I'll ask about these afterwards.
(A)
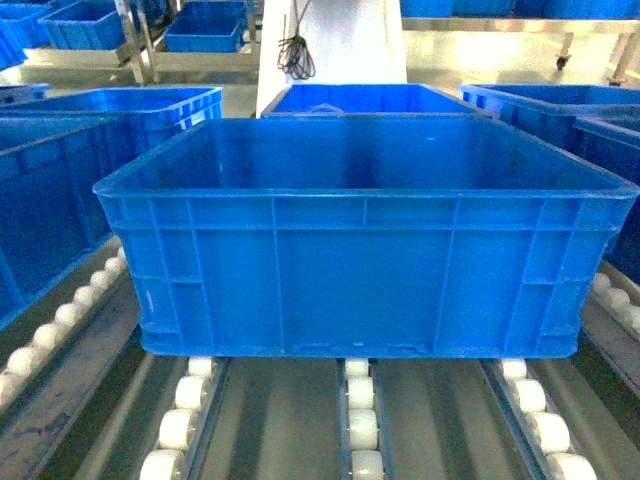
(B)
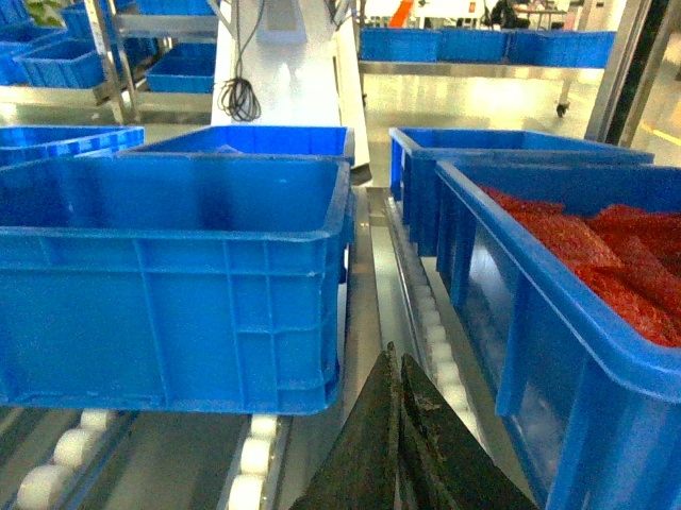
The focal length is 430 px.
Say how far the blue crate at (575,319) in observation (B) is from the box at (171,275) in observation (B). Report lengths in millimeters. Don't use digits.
two hundred fifty-eight millimetres
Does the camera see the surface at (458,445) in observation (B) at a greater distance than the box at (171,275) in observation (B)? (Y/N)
N
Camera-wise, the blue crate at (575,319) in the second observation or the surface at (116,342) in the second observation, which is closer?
the blue crate at (575,319) in the second observation
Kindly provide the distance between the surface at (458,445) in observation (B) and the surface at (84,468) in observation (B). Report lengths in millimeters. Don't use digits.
three hundred sixty-six millimetres
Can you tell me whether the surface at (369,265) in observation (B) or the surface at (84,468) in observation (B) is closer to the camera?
the surface at (84,468) in observation (B)
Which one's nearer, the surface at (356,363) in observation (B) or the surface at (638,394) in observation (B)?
the surface at (638,394) in observation (B)
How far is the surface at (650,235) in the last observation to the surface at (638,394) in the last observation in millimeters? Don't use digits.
four hundred twenty-six millimetres
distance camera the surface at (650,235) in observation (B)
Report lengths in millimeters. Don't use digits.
five hundred twenty-three millimetres
